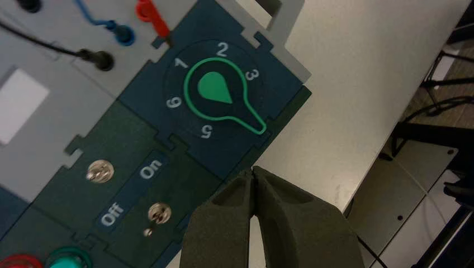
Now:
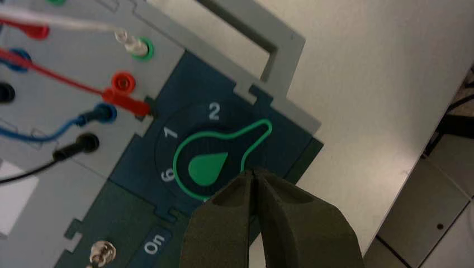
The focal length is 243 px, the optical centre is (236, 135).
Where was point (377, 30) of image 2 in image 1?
[359, 22]
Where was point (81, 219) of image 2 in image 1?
[84, 135]
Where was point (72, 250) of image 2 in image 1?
[69, 166]
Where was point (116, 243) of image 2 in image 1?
[115, 163]
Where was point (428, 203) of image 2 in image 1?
[391, 197]
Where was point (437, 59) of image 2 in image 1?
[405, 55]
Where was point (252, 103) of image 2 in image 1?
[256, 47]
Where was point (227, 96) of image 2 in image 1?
[235, 37]
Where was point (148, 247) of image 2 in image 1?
[145, 171]
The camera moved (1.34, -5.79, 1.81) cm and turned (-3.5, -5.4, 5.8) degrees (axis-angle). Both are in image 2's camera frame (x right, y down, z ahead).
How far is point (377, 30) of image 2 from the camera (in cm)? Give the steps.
Same point in image 1: (359, 22)
Lens distortion: small
With the camera's turn undone = (359, 22) rotated by (3.5, 5.4, -5.8) degrees = (380, -18)
Shift in y = -18 - 30 = -48 px
Pixels from centre = -18 - 135 = -153 px
Depth = (focal length * move down - pixels from centre * move ahead) / shift = (243 * (-5.79) - (-153) * 1.81) / (-48) = (-1406.97 - (-276.93)) / (-48) = -1130.04 / (-48) = 23.5 cm
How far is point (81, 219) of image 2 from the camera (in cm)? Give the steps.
Same point in image 1: (84, 135)
Lens distortion: small
With the camera's turn undone = (84, 135) rotated by (3.5, 5.4, -5.8) degrees = (114, 134)
Shift in y = 134 - 219 = -85 px
Pixels from centre = 134 - 135 = -1 px
Depth = (focal length * move down - pixels from centre * move ahead) / shift = (243 * (-5.79) - (-1) * 1.81) / (-85) = (-1406.97 - (-1.81)) / (-85) = -1405.16 / (-85) = 16.5 cm
